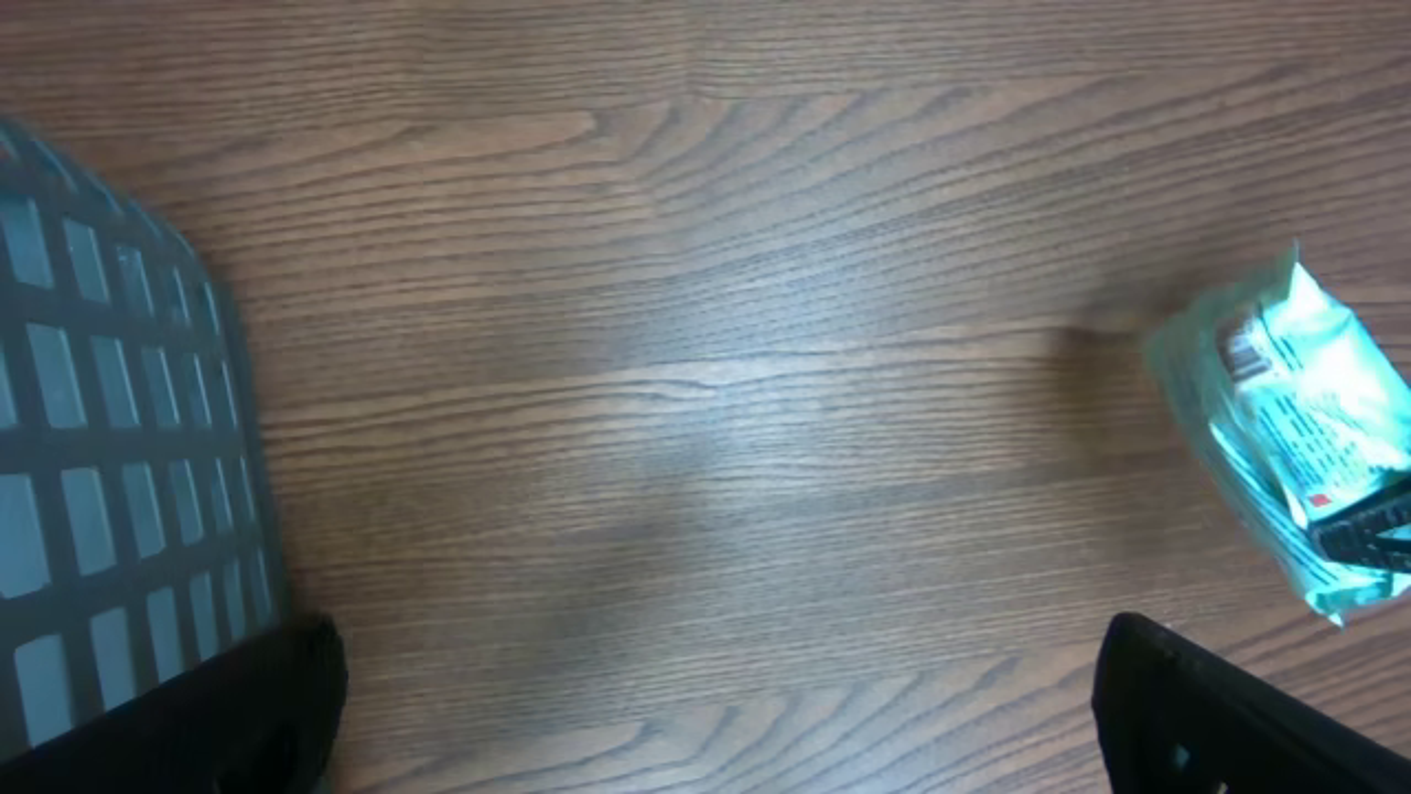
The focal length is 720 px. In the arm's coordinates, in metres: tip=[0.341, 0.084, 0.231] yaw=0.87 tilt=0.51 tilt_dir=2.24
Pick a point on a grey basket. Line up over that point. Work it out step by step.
Grey basket: at (139, 539)
Spot straight below the gripper: (648, 495)
Offset right in the image ≈ -0.146 m
Offset up in the image ≈ -0.003 m
Image right, in the arm's axes = (cos(yaw), sin(yaw)) = (cos(0.87), sin(0.87)) = (0.645, 0.764)
Image up, in the arm's axes = (-sin(yaw), cos(yaw)) = (-0.764, 0.645)
Move = offset right × image right + offset up × image up = -0.146 × (0.645, 0.764) + (-0.003) × (-0.764, 0.645) = (-0.092, -0.113) m
New position = tip + move = (0.341, 0.084) + (-0.092, -0.113) = (0.249, -0.029) m
Distance to move = √((-0.092)² + (-0.113)²) = 0.146 m
Lined up before the move (within 0.02 m)? 0.146 ≥ 0.02, so no
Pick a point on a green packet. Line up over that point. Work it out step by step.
Green packet: at (1286, 389)
Spot straight below the gripper: (648, 495)
Offset right in the image ≈ 0.221 m
Offset up in the image ≈ 0.047 m
Image right, in the arm's axes = (cos(yaw), sin(yaw)) = (cos(0.87), sin(0.87)) = (0.645, 0.764)
Image up, in the arm's axes = (-sin(yaw), cos(yaw)) = (-0.764, 0.645)
Move = offset right × image right + offset up × image up = 0.221 × (0.645, 0.764) + 0.047 × (-0.764, 0.645) = (0.107, 0.199) m
New position = tip + move = (0.341, 0.084) + (0.107, 0.199) = (0.448, 0.283) m
Distance to move = √(0.107² + 0.199²) = 0.226 m
Lined up before the move (within 0.02 m)? 0.226 ≥ 0.02, so no
